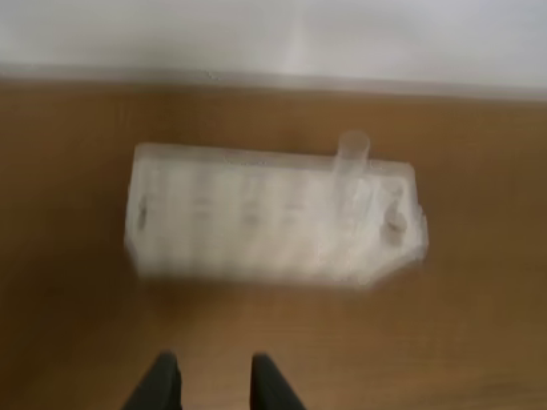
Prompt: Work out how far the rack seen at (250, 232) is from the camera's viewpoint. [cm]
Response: 26.1 centimeters

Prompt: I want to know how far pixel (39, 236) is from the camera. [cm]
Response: 31.3 centimeters

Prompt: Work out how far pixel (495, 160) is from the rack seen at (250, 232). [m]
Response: 0.272 meters

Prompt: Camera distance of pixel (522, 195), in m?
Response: 0.411 meters

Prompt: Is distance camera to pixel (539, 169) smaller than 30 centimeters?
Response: No

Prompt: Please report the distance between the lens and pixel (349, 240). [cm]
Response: 26.9 centimeters

